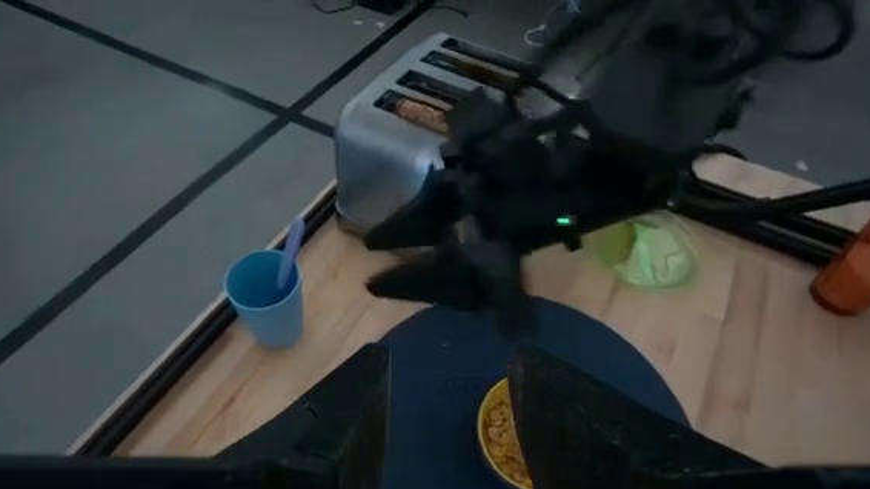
To bring the blue cup at x=280, y=306 over to the small bowl at x=481, y=414, does the robot need to move it down or up in the image?
Down.

In image coordinates, is the small bowl at x=481, y=414 located right or left of the blue cup at x=280, y=306?
Right.

Would the gripper's fingertips stop short of the small bowl at x=481, y=414 on a forward move of 52 cm? Yes or no?
No.

Can you tell me whether moving the gripper 60 cm forward would bring its fingertips beyond the blue cup at x=280, y=306? Yes or no?
Yes.

